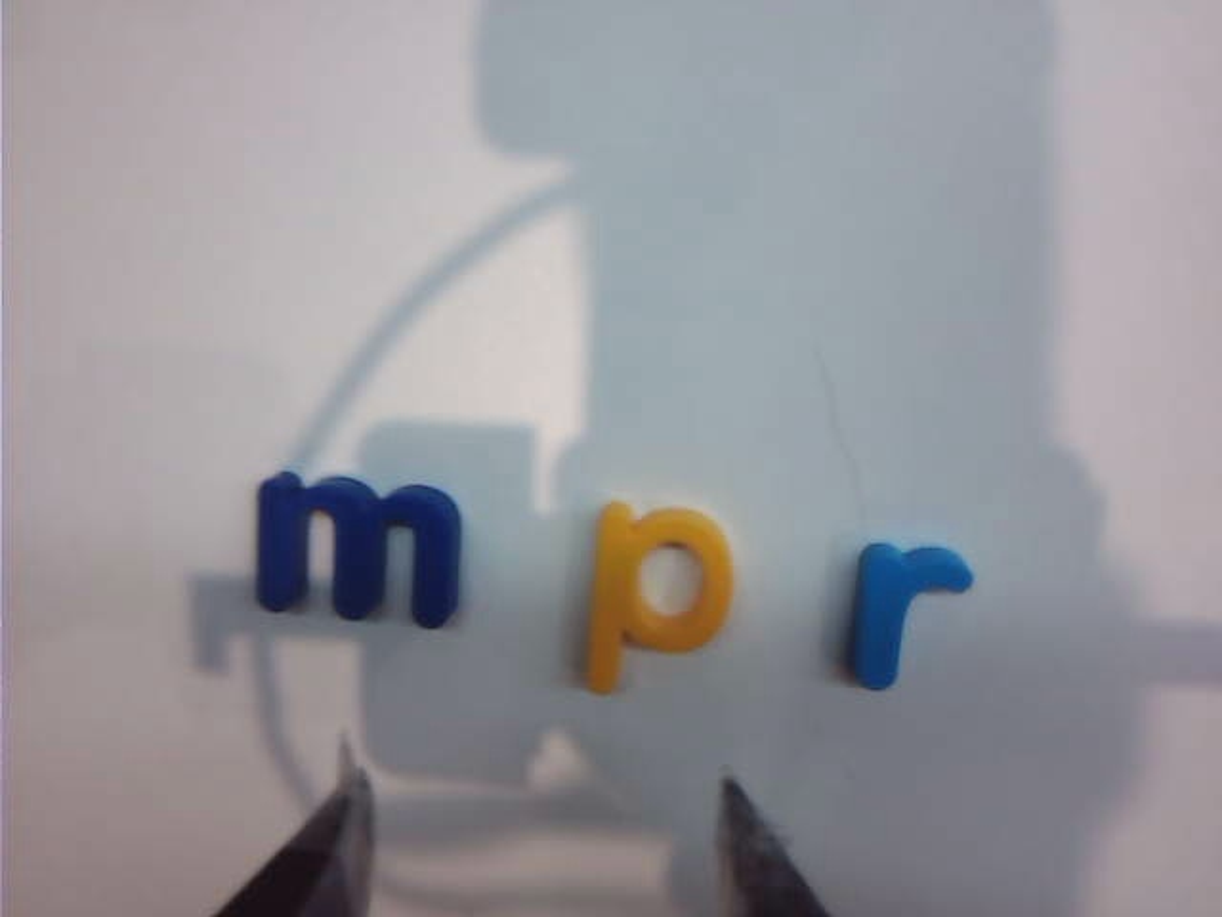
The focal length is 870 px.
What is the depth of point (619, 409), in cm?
14.1
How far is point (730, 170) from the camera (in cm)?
13.3
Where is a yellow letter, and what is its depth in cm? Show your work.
Pixel: (621, 612)
Opposite edges: (594, 596), (727, 607)
Size in the image = sqrt((727 - 594)^2 + (607 - 596)^2) = 133 px
Actual size: about 2.2 cm
Depth = focal length * actual size / size in the image = 870 * 2.2 / 133 = 14.4 cm
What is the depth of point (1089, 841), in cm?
14.7
